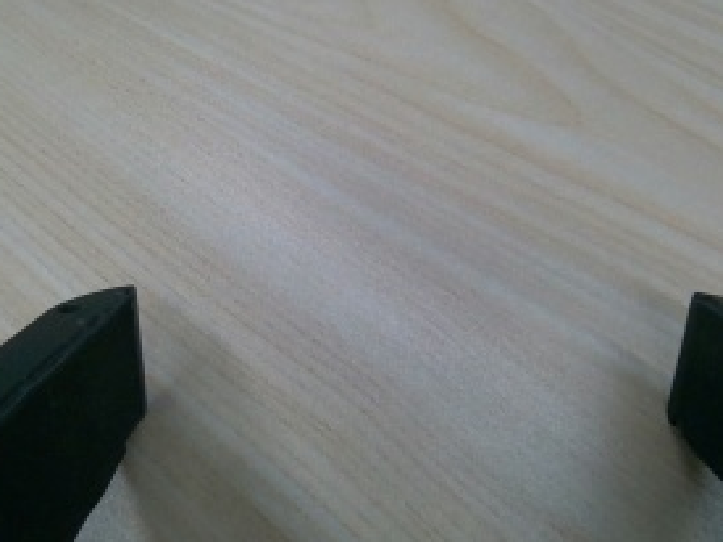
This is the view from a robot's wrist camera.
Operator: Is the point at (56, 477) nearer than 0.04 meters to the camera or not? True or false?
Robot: false
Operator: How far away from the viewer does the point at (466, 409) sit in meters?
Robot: Approximately 0.102 meters.
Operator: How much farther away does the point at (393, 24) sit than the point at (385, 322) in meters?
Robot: Around 0.035 meters deeper.
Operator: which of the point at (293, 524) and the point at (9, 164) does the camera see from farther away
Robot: It's the point at (9, 164).
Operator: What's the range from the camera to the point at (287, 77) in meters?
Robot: Approximately 0.135 meters.
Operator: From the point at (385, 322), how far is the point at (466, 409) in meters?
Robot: approx 0.022 meters
